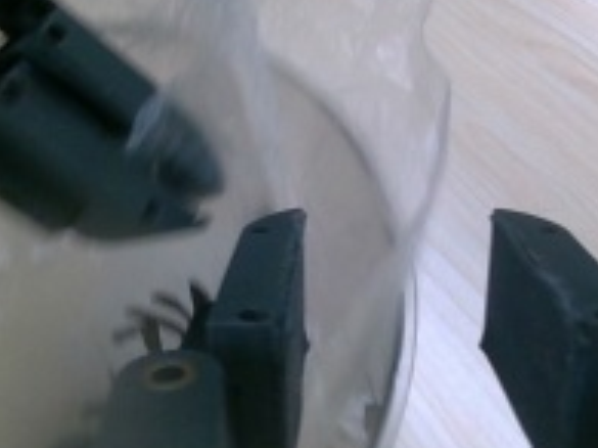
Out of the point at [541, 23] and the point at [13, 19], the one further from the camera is the point at [541, 23].
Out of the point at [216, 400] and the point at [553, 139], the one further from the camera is the point at [553, 139].
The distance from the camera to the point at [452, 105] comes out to 0.34 metres.
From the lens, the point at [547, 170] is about 0.32 metres away.
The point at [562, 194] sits 0.31 metres from the camera.
